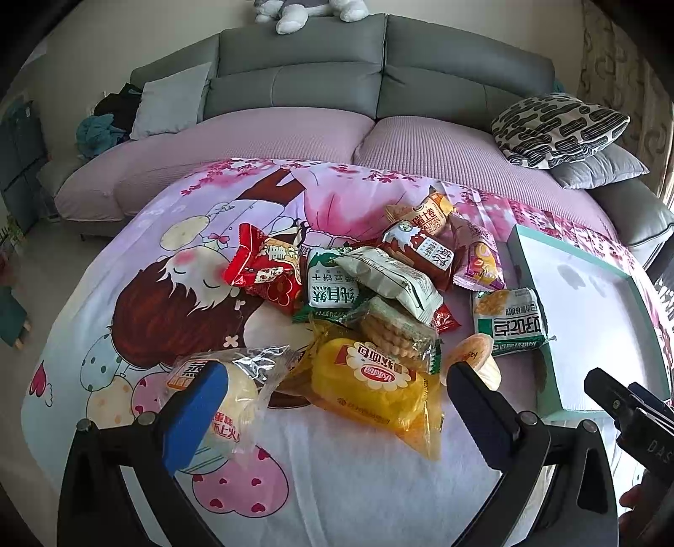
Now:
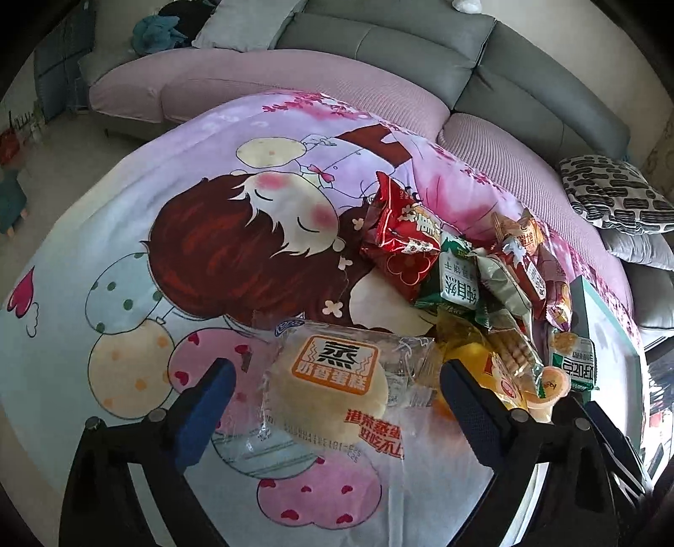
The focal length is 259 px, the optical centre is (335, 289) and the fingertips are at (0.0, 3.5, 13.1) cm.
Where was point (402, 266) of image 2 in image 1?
[277, 292]
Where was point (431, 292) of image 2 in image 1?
[303, 305]
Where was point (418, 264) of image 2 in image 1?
[286, 286]
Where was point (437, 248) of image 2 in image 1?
[290, 268]
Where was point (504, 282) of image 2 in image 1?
[368, 272]
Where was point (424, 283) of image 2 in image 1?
[303, 299]
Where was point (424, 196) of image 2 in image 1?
[314, 220]
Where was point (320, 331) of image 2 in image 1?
[194, 357]
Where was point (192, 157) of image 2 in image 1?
[132, 254]
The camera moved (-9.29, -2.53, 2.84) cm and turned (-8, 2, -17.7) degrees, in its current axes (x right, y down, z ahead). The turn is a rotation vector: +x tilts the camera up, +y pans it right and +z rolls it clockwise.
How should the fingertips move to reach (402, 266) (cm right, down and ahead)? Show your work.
Match in image 1: (277, 292)
Lens distortion: small
Without the rotation = (277, 292) rotated by (8, -2, 17.7) degrees = (274, 236)
Shift in x = 274 - 402 = -128 px
Pixels from centre = 274 - 335 = -61 px
Depth = (focal length × move right - pixels from centre × move ahead) / shift = (259 × (-9.29) - (-61) × 2.84) / (-128) = (-2406.11 - (-173.24)) / (-128) = -2232.87 / (-128) = 17.4 cm
Right of the camera = (x - centre x) × depth / focal length = (402 - 335) × 17.4 / 259 = 4.5 cm
Down from the camera = (y - centre y) × depth / focal length = (266 - 289) × 17.4 / 259 = -1.5 cm
Offset = (right, down, depth) - fingertips = (4.5, -1.5, 17.4) - (0.0, 3.5, 13.1) = (4.5, -5.0, 4.3) cm
Is that point where the fingertips would close? no
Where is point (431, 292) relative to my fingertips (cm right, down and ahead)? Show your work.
Match in image 1: (303, 305)
Lens distortion: small
Without the rotation = (303, 305) rotated by (8, -2, 17.7) degrees = (296, 257)
Shift in x = 296 - 431 = -135 px
Pixels from centre = 296 - 335 = -39 px
Depth = (focal length × move right - pixels from centre × move ahead) / shift = (259 × (-9.29) - (-39) × 2.84) / (-135) = (-2406.11 - (-110.76)) / (-135) = -2295.35 / (-135) = 17.0 cm
Right of the camera ≈ 6.6 cm
Down from the camera ≈ 0.2 cm
Offset = (right, down, depth) - fingertips = (6.6, 0.2, 17.0) - (0.0, 3.5, 13.1) = (6.6, -3.3, 3.9) cm
Is that point where the fingertips would close? no
